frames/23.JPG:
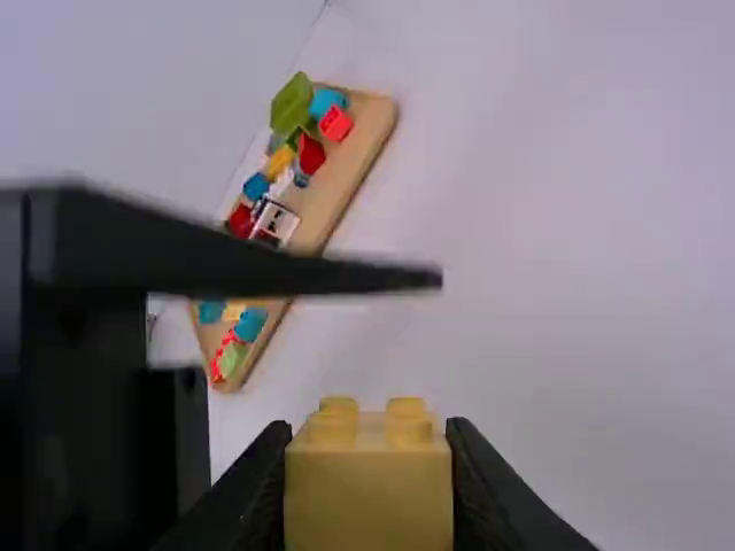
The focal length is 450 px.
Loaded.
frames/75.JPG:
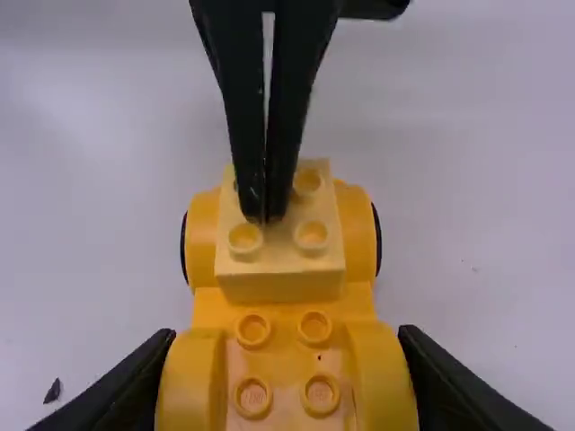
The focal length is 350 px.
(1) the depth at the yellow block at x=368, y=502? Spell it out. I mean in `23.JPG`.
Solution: Eight centimetres.
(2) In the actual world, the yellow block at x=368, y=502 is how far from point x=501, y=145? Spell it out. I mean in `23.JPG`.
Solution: Thirty-two centimetres.
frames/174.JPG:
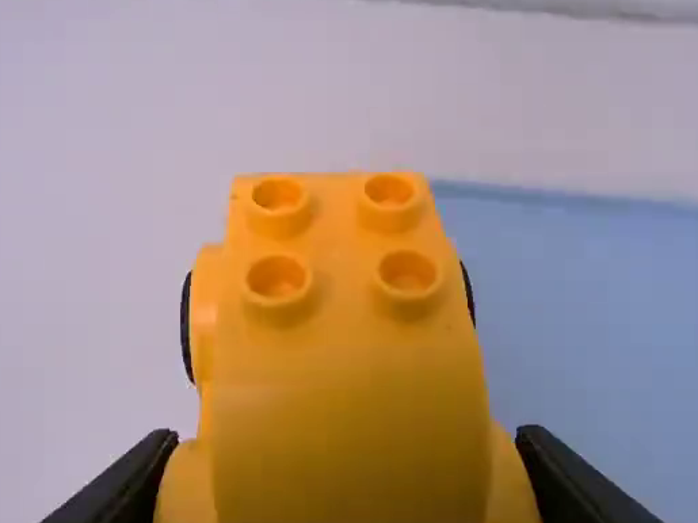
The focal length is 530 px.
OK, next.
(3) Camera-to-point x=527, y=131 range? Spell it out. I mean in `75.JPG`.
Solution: Seventeen centimetres.
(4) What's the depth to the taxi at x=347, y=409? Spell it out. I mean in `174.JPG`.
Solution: Six centimetres.
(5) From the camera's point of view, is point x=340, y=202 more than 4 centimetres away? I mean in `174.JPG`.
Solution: Yes.
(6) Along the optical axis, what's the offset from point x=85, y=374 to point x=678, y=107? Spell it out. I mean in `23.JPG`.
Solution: Sixteen centimetres.
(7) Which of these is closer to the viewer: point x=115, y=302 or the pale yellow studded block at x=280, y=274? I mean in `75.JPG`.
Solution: The pale yellow studded block at x=280, y=274.
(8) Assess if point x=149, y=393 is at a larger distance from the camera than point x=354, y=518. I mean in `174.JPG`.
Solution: Yes.
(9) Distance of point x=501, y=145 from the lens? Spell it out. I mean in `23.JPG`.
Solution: Thirty-four centimetres.
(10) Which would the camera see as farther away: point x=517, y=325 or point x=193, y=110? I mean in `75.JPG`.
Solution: Point x=193, y=110.
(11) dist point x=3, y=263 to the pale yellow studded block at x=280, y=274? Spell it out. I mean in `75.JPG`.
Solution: Twelve centimetres.
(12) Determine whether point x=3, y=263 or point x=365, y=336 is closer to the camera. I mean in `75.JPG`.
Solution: Point x=365, y=336.
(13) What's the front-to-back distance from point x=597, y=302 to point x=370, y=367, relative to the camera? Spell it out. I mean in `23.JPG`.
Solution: Eleven centimetres.
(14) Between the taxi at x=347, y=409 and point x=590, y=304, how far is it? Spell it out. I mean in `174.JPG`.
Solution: Twenty-five centimetres.
